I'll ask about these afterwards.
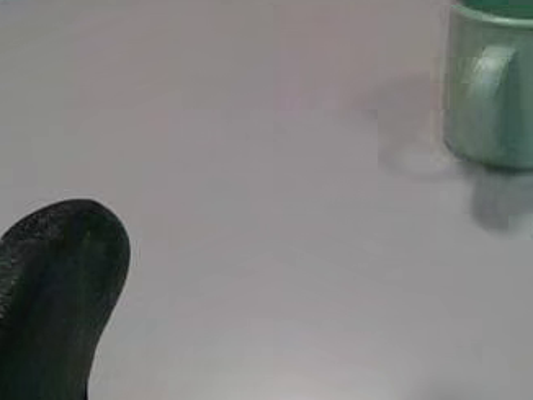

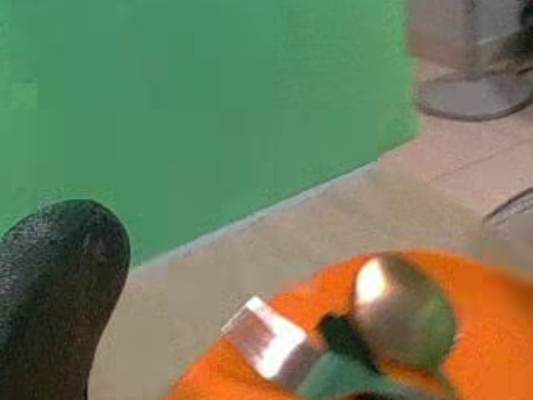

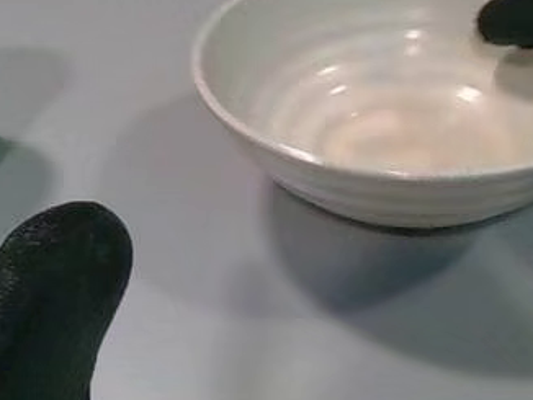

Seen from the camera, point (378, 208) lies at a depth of 218 millimeters.
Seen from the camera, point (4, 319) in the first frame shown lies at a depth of 68 millimeters.
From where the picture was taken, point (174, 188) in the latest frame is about 288 millimeters away.
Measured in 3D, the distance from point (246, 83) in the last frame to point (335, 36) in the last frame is 55 millimeters.
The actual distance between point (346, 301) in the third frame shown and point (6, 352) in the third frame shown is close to 180 millimeters.
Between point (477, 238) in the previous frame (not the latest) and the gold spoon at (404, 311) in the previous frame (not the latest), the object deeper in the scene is point (477, 238) in the previous frame (not the latest).
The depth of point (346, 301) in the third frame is 237 millimeters.
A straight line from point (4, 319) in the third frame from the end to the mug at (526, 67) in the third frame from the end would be 291 millimeters long.
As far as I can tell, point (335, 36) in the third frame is 306 millimeters from the camera.
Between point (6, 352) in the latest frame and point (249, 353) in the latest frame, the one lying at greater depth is point (249, 353) in the latest frame.
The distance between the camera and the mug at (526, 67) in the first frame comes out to 307 millimeters.
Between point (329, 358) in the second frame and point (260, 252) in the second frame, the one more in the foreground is point (329, 358) in the second frame.
